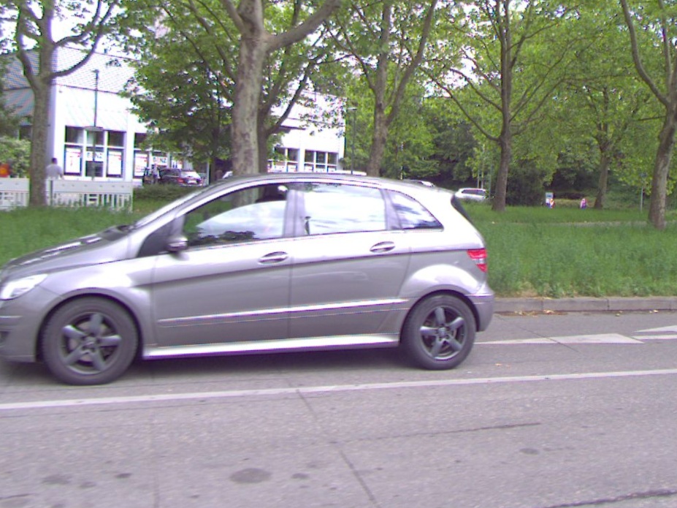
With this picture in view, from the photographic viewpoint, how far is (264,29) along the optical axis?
9763 mm

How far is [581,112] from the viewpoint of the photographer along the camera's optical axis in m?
39.1

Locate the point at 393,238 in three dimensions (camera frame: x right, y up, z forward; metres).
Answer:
(0.46, 0.13, 6.01)

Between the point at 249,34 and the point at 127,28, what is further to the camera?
the point at 127,28

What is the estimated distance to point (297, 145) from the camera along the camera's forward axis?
56.4 m

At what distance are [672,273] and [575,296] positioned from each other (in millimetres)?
2218

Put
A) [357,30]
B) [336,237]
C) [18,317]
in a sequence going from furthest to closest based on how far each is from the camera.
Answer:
[357,30] → [336,237] → [18,317]

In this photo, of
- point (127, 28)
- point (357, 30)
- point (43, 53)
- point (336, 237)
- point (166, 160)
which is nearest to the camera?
point (336, 237)

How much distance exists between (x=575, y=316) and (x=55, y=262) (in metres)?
5.94

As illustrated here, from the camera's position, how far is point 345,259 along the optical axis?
19.0 ft

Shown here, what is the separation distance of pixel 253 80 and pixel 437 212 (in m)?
4.69

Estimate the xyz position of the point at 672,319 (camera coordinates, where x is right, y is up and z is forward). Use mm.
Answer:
(4007, -759, 8479)

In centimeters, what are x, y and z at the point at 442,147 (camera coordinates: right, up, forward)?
(1056, 1041, 7206)

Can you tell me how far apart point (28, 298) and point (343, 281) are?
2301mm

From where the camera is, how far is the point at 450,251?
6098 mm

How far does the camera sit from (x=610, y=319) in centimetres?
850

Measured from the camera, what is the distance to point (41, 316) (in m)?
5.33

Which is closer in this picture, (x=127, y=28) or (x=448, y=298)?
(x=448, y=298)

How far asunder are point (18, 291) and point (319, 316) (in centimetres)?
218

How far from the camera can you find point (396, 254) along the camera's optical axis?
585 centimetres

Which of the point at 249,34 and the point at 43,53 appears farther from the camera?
the point at 43,53

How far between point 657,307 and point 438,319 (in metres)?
4.62

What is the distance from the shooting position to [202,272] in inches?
218
